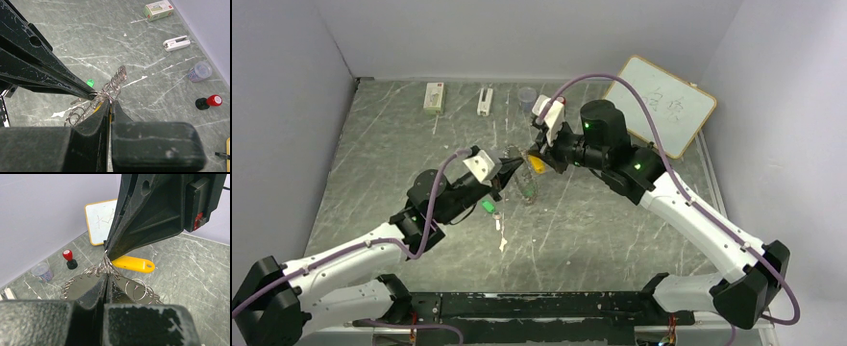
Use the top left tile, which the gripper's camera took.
Prompt: Is point (x=31, y=32) further back in the scene than point (x=173, y=115)?
Response: No.

Prompt: Who's closer to the camera, point (x=44, y=83) or point (x=153, y=113)? Answer in a sentence.
Response: When point (x=44, y=83) and point (x=153, y=113) are compared by distance to the camera, the closer is point (x=44, y=83).

Prompt: point (x=83, y=10) further from lens than point (x=26, y=115)
Response: Yes.

